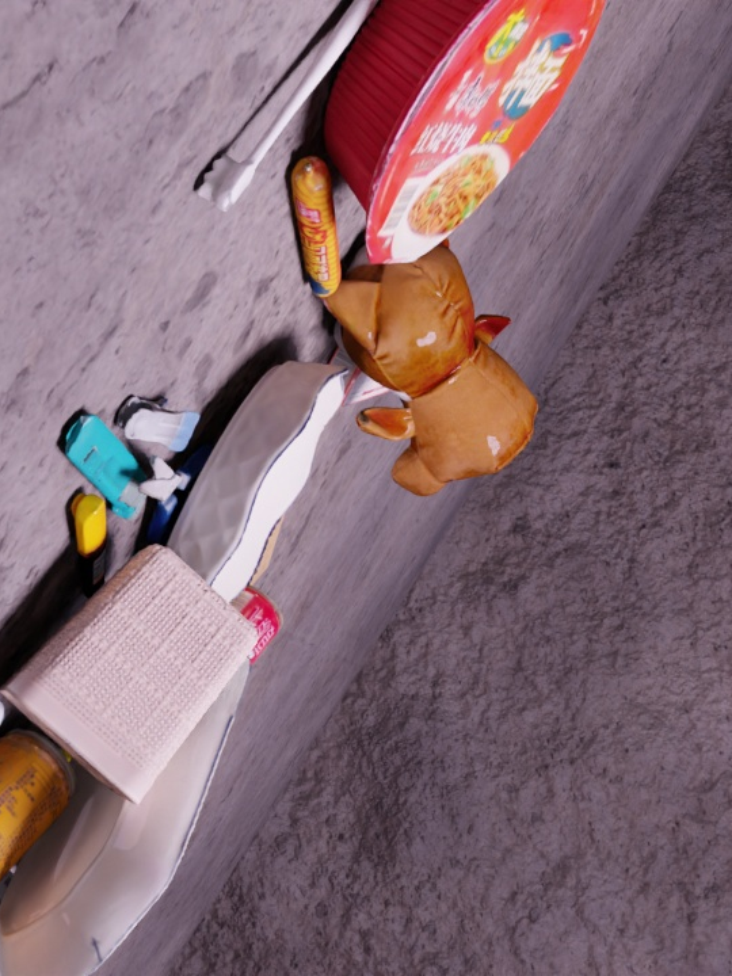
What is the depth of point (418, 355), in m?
0.807
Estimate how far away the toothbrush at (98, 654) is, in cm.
82.4
